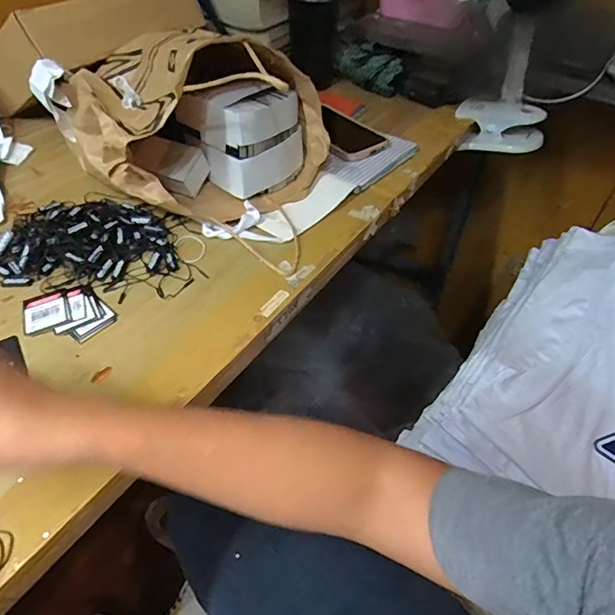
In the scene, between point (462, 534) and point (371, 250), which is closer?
point (462, 534)

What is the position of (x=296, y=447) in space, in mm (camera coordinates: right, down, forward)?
(-7, 88, 287)

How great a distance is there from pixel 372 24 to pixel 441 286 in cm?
67.6

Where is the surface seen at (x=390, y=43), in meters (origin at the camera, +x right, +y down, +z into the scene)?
(0.153, -0.485, 0.836)

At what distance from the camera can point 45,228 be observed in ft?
1.502

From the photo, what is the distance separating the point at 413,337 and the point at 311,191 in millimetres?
545

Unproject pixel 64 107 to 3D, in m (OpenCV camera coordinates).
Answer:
(-0.302, -0.248, 0.563)

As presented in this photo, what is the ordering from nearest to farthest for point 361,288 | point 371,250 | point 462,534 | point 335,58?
point 462,534 < point 335,58 < point 361,288 < point 371,250

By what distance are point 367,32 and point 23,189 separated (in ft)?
2.218

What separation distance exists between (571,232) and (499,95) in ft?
0.790

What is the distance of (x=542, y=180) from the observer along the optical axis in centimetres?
95.8

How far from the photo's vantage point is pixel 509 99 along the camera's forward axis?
0.702 meters

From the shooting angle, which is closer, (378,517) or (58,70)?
(378,517)

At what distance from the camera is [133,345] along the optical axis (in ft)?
1.306

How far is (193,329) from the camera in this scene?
41.5 cm

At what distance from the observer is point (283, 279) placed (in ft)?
1.510

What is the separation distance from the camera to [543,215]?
3.617ft

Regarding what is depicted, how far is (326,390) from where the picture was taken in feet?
3.104

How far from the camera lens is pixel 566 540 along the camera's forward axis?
224mm

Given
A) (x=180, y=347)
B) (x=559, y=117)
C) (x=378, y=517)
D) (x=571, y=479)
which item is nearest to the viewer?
(x=378, y=517)

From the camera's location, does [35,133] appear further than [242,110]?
Yes

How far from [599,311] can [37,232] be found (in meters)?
0.685

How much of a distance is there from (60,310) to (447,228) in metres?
0.917
